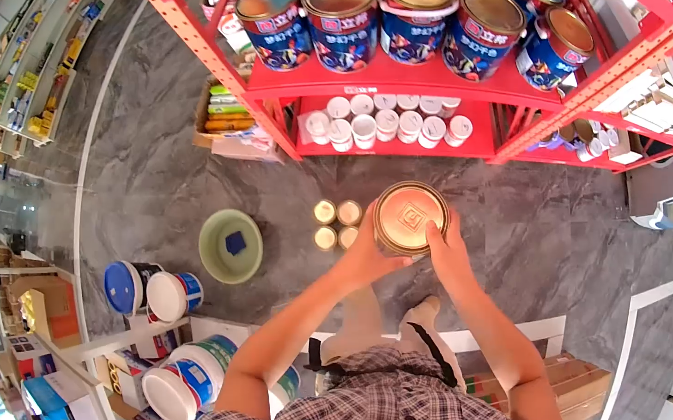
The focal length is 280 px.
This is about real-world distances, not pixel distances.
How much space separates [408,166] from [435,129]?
1.067ft

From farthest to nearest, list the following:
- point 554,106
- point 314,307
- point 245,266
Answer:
point 245,266 > point 554,106 > point 314,307

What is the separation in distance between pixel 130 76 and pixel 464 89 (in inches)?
112.00

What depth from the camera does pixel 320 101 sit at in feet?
4.637

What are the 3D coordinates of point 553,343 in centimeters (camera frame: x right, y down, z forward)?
(136.6, 90.0, 127.6)

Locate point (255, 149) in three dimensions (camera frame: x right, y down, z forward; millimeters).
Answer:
(-409, -300, 1358)

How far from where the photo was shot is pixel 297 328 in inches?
14.89

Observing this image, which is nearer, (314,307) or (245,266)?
(314,307)

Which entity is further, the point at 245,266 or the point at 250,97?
the point at 245,266

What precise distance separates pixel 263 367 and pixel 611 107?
46.96 inches

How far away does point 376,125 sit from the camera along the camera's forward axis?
1182 mm

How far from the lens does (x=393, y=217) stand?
16.25 inches

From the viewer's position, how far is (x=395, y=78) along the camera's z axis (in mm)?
1112

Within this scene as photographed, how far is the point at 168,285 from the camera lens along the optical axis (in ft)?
4.124

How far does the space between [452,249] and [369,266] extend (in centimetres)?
11.9

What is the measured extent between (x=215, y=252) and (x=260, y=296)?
36.1 cm

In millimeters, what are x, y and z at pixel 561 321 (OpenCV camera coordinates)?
(1413, 749, 1283)

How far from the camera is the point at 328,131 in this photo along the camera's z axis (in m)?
1.212

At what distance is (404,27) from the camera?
1.990ft

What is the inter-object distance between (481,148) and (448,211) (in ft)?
3.730

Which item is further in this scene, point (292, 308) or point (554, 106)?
point (554, 106)

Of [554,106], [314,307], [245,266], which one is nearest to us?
[314,307]

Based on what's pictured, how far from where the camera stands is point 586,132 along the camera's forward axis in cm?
107.4
